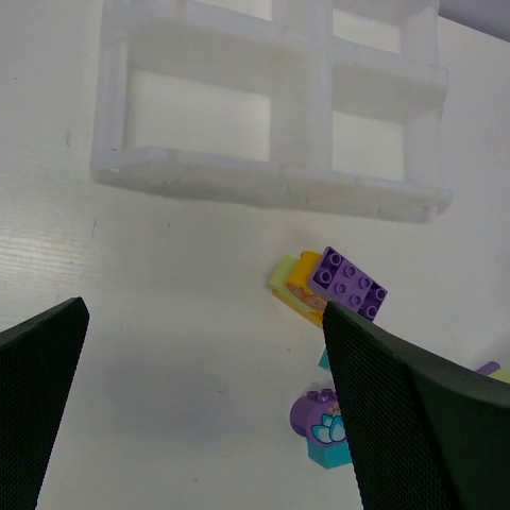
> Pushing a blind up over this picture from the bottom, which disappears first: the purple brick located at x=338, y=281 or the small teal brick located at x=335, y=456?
The small teal brick
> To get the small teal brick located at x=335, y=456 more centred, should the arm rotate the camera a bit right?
Yes
